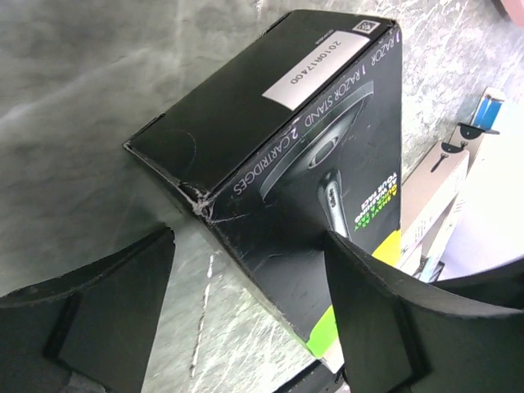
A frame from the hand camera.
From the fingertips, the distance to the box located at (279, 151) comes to 57 mm.
